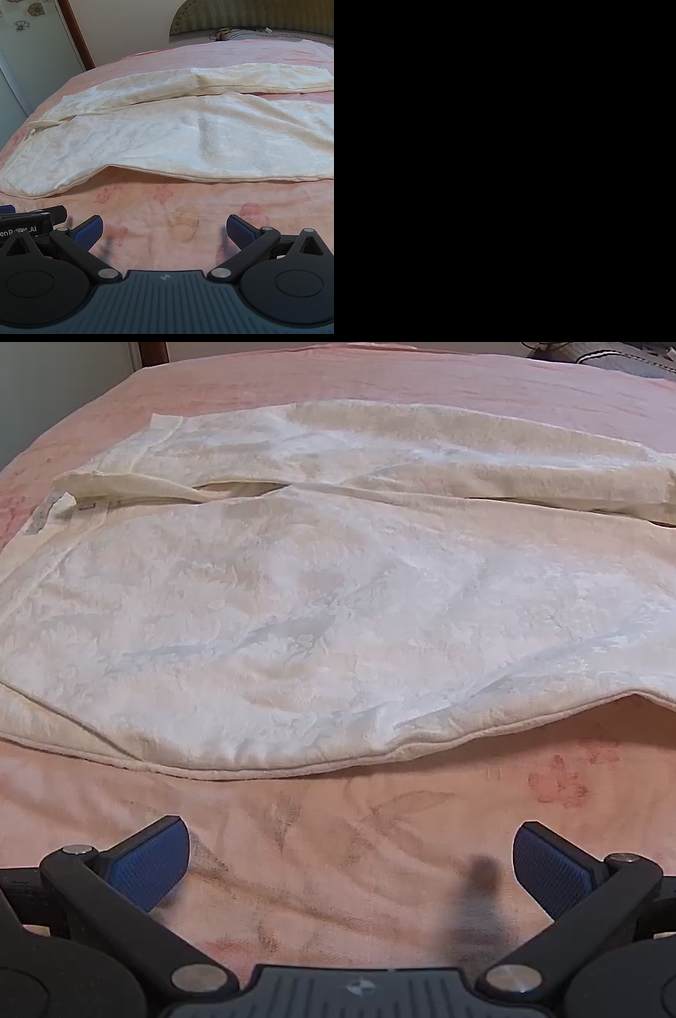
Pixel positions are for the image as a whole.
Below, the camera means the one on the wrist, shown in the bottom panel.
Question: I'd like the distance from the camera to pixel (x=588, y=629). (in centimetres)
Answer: 25.0 cm

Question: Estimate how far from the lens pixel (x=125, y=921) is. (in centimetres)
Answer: 7.3 cm

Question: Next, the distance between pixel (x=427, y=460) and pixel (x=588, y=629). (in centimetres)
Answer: 16.4 cm

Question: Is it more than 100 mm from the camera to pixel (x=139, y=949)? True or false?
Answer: false

